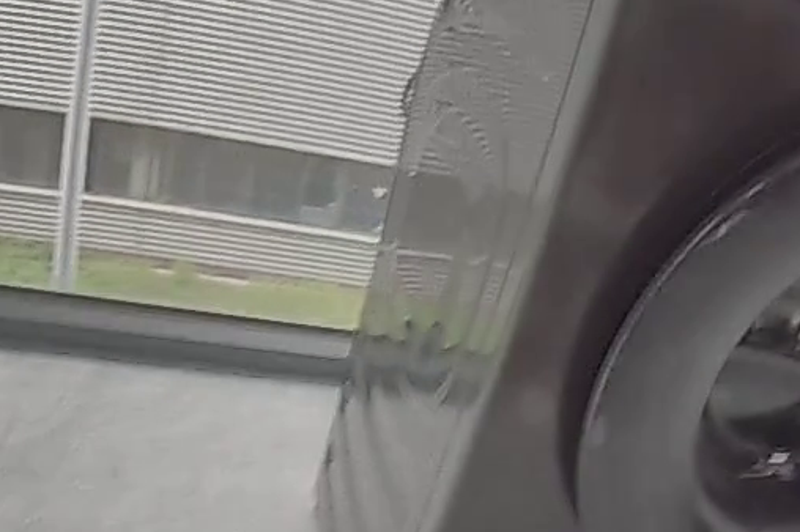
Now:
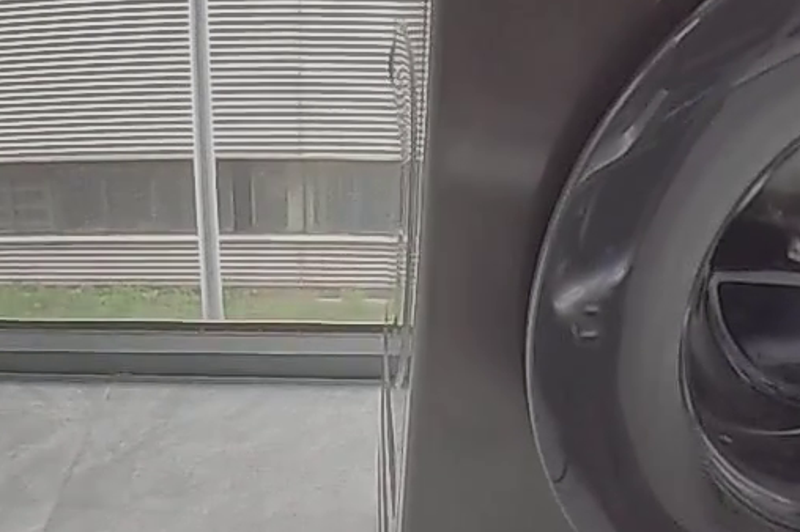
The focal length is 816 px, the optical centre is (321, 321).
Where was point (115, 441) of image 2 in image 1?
[46, 413]
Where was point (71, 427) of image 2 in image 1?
out of view
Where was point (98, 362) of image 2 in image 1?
[22, 329]
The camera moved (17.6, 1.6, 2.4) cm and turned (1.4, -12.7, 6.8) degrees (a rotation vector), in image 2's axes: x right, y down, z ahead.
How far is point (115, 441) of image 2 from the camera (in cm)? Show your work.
Match in image 1: (46, 413)
Lens distortion: too large to triangulate
Estimated depth ~ 111.9 cm
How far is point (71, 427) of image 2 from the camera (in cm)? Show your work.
Match in image 1: out of view, so can't triangulate
Estimated depth ~ 114.9 cm
